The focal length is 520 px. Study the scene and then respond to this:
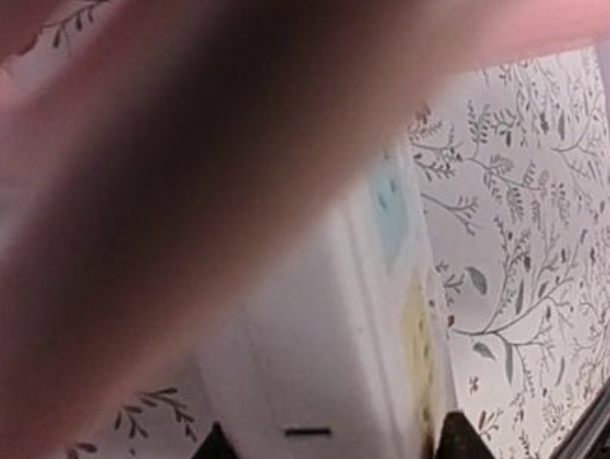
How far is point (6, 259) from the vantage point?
0.343ft

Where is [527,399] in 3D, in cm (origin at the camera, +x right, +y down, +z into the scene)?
(14.3, 11.4, 30.5)

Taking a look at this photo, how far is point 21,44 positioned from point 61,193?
0.04m

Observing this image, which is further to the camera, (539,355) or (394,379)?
(539,355)

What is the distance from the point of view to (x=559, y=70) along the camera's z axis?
1.319 ft

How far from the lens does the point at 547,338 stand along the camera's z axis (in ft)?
1.10

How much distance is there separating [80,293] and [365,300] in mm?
73

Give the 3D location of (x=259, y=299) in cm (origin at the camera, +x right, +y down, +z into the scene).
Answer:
(-0.6, 0.9, 7.0)

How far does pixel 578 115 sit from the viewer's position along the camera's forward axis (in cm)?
43.7

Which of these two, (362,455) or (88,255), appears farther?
(88,255)

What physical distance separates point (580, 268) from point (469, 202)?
21.8 cm

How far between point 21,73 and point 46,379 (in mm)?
72

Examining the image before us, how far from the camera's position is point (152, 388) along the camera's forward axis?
0.424ft

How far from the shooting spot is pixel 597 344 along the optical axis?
0.44 metres

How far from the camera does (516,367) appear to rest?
0.29 m

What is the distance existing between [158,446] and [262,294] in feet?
0.28

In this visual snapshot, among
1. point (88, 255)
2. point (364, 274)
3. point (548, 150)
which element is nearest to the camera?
point (364, 274)

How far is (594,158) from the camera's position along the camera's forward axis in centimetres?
46.6

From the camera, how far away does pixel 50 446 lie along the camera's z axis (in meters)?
0.11

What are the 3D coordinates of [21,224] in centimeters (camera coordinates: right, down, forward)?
(-6.5, 0.0, 10.8)

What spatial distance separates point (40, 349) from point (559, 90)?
0.43m

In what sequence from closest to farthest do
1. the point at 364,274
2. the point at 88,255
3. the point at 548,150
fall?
the point at 364,274 → the point at 88,255 → the point at 548,150
